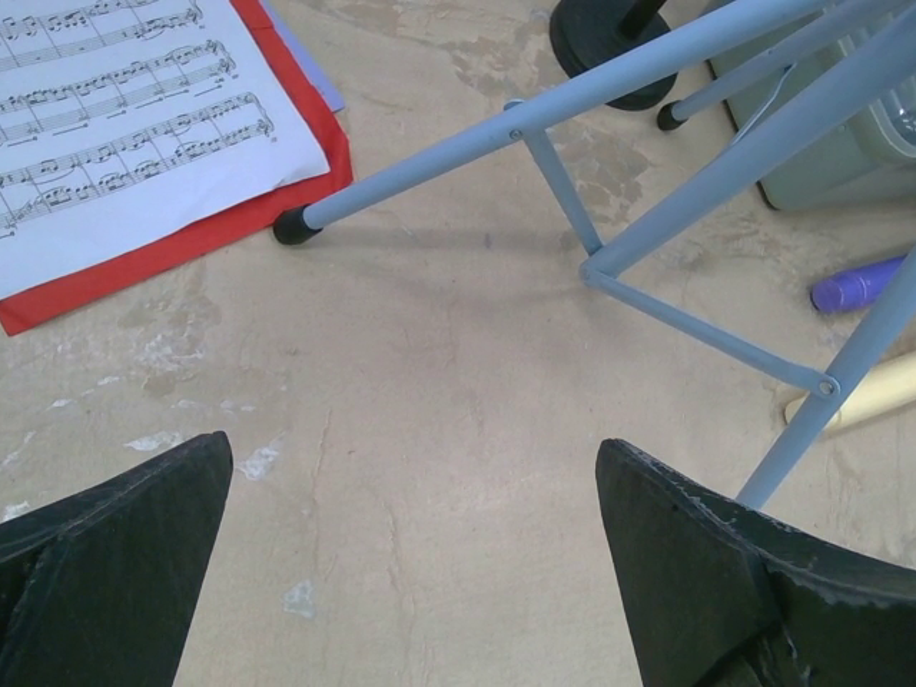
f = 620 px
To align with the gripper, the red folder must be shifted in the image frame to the right.
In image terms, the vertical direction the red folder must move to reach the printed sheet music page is up.
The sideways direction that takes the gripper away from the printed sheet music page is right.
